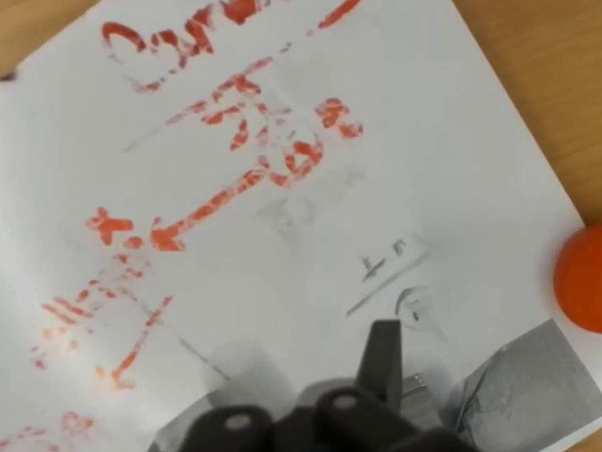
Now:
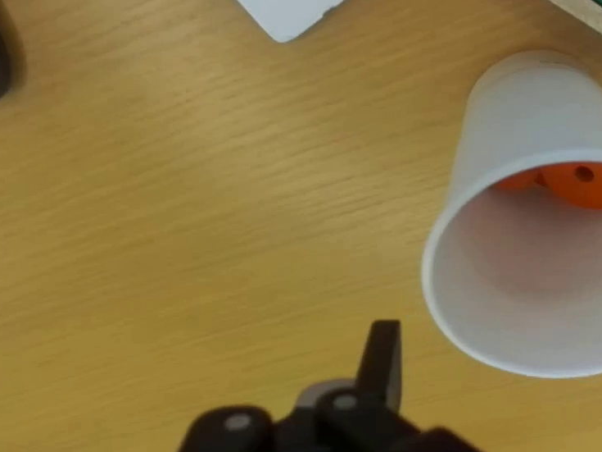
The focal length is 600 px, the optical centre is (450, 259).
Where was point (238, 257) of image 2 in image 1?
out of view
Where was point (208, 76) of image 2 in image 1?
out of view
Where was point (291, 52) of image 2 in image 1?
out of view
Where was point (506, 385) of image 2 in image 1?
out of view
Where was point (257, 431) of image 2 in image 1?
on the gripper
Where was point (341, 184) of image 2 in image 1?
out of view
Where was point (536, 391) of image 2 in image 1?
out of view
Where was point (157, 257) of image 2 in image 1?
out of view
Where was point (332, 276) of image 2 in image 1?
out of view
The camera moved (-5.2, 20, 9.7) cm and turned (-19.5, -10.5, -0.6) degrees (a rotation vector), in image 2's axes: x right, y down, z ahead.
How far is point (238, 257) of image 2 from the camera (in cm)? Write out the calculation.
In image 1: out of view, so can't triangulate
Estimated depth ~ 30.9 cm
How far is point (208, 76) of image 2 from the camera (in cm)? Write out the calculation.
In image 1: out of view, so can't triangulate
Estimated depth ~ 24.8 cm
